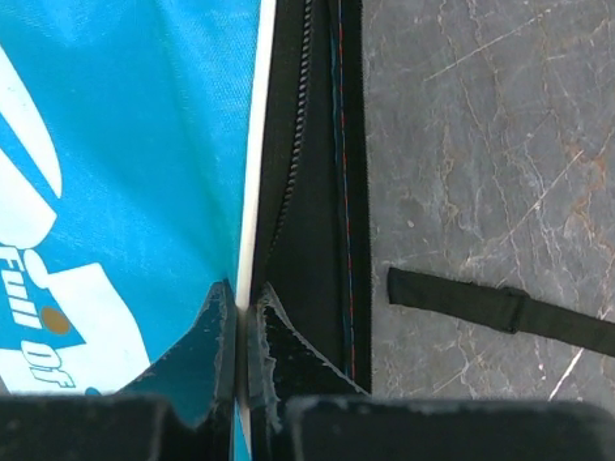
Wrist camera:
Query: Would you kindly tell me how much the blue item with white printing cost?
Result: Sorry, the photo can't tell me that.
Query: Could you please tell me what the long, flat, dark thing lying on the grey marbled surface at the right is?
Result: It is a black fabric strap.
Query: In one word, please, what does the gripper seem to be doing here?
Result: Grasping
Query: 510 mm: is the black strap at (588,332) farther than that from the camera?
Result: no
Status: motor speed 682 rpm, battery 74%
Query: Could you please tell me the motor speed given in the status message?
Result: 682 rpm
